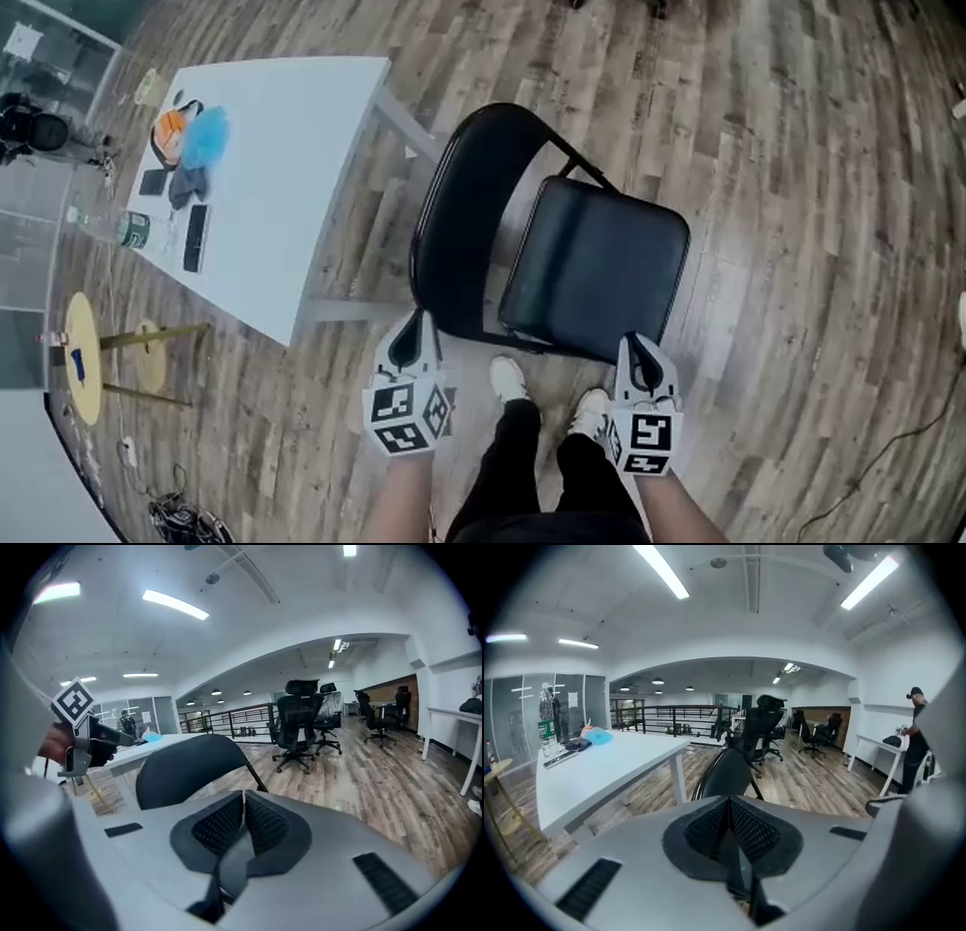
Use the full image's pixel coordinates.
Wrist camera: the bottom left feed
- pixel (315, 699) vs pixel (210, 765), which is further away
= pixel (315, 699)
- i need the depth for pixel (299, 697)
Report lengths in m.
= 1.030
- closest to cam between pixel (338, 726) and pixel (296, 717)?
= pixel (296, 717)
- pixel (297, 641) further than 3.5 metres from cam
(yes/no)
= No.
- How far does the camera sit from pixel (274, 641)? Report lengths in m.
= 2.211
